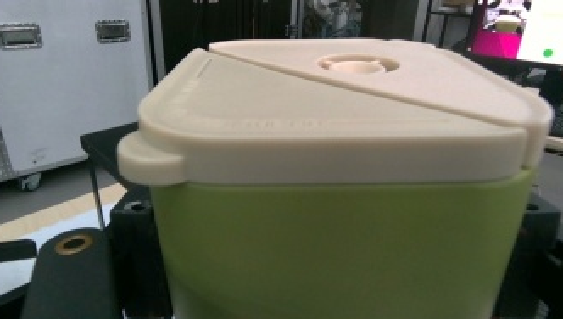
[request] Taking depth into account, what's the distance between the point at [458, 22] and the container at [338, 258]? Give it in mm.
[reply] about 3290 millimetres
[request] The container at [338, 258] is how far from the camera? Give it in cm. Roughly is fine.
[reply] about 6 centimetres
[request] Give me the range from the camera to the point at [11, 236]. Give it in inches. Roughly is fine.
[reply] about 23 inches
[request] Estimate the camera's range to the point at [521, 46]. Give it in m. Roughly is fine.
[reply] about 1.20 metres
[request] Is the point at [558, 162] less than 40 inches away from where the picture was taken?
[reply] no
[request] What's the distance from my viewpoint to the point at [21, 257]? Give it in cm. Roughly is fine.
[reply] about 41 centimetres
